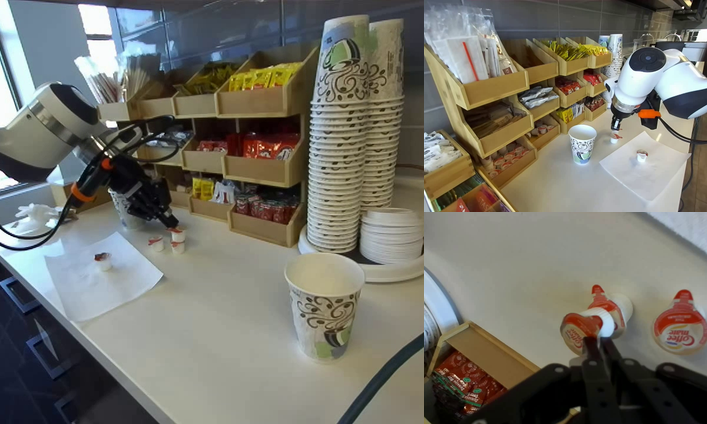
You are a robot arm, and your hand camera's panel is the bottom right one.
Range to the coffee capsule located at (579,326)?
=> Looks like 17.1 cm.
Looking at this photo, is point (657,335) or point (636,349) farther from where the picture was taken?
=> Point (636,349).
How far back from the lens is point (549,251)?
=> I'd say 23.0 cm.
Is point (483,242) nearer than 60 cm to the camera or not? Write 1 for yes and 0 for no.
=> 1
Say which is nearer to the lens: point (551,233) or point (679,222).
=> Point (679,222), I think.
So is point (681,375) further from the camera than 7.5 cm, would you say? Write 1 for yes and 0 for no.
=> 1
